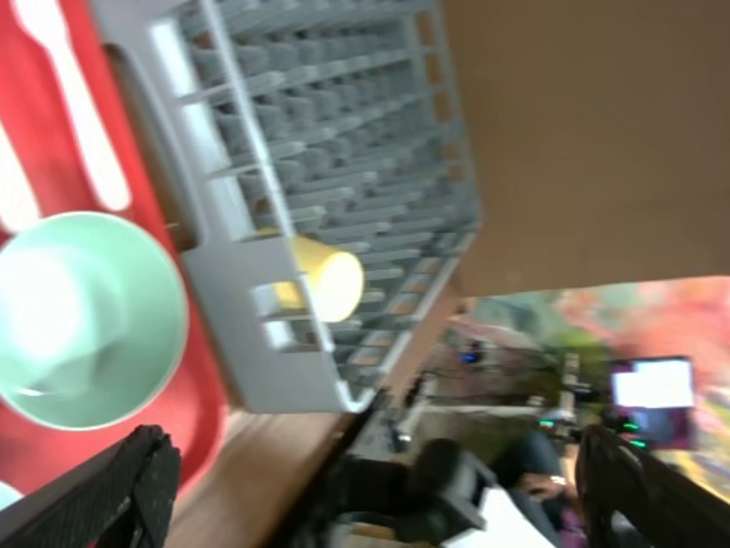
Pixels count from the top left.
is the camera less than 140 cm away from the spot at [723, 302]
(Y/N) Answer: N
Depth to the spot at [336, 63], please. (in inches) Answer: 21.4
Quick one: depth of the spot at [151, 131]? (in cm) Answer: 34.6
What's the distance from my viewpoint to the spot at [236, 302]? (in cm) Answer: 38.5
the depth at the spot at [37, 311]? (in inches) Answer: 11.3
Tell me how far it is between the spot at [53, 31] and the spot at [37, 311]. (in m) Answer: 0.171
